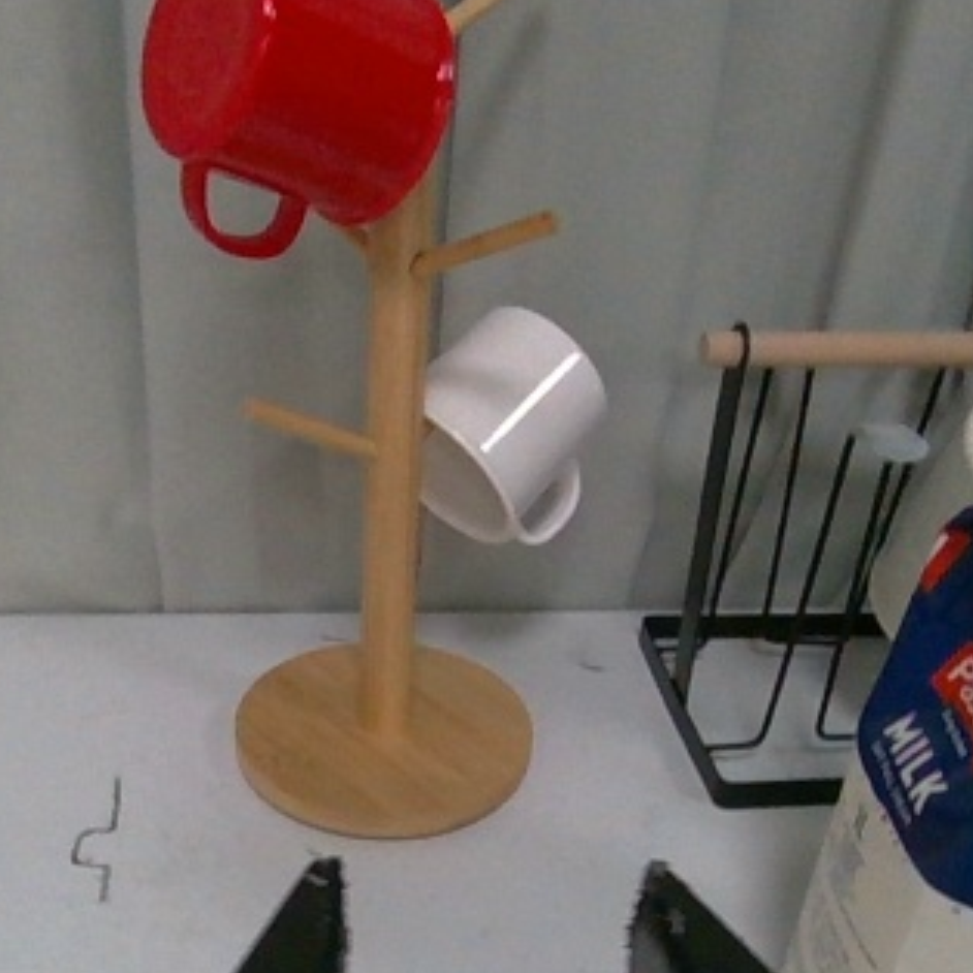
* **camera-to-round wooden stand near 314,763 distance:** 50.2 centimeters
* **the round wooden stand near 314,763 distance from the small white cup near 515,398:** 16.5 centimeters
* **physical length of the small white cup near 515,398:** 9.1 centimeters
